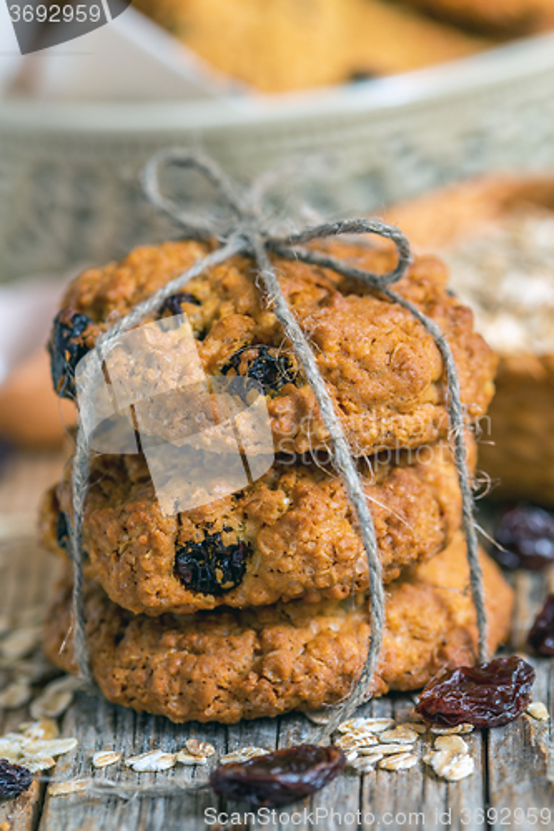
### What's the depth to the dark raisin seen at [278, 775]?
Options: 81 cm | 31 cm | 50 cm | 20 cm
20 cm

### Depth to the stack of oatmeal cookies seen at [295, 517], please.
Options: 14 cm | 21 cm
21 cm

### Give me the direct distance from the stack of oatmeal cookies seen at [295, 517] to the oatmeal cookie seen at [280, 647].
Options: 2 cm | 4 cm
2 cm

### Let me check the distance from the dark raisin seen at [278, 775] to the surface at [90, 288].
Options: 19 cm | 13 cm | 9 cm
9 cm

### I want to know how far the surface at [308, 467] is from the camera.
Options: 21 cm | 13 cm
21 cm

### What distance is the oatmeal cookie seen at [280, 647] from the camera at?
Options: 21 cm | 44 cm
21 cm

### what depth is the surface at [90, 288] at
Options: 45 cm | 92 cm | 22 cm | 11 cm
22 cm

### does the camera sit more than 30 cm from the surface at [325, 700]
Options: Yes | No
No

